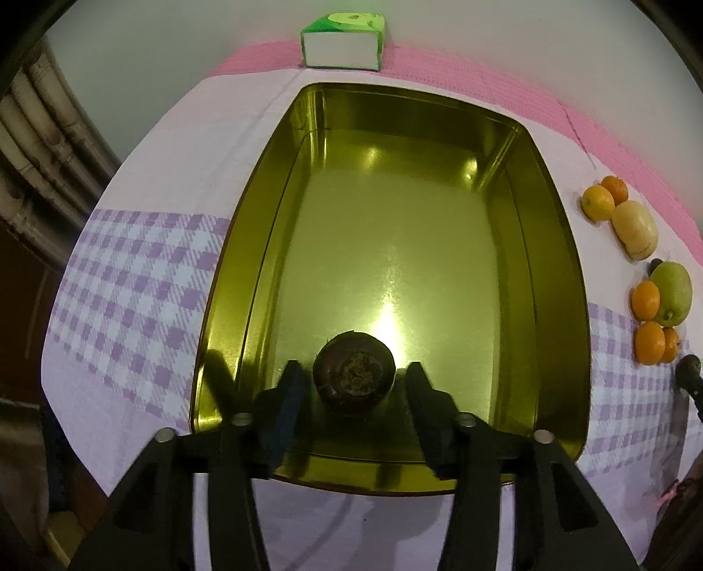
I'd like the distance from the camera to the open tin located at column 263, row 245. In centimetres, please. 14.4
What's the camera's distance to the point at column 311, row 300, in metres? 0.146
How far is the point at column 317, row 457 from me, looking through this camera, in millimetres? 117
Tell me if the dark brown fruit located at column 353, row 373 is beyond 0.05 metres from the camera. Yes
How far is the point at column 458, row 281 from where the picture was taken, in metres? 0.152
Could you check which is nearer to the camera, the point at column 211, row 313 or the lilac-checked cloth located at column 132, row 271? point at column 211, row 313
